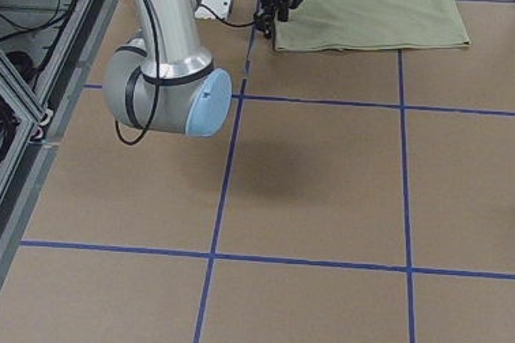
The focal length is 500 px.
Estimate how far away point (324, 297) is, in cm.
97.4
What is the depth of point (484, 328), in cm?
93.9
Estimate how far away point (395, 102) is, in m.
1.241
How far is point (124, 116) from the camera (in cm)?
84.3
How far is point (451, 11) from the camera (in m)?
1.410
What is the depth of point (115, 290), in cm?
98.0
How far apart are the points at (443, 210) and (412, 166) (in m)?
0.119
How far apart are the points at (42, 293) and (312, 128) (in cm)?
65.0
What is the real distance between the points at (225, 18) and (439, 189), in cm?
73.8
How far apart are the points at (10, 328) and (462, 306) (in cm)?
85.2
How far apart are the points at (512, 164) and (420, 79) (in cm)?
30.5
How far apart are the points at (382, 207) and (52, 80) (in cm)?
176.1
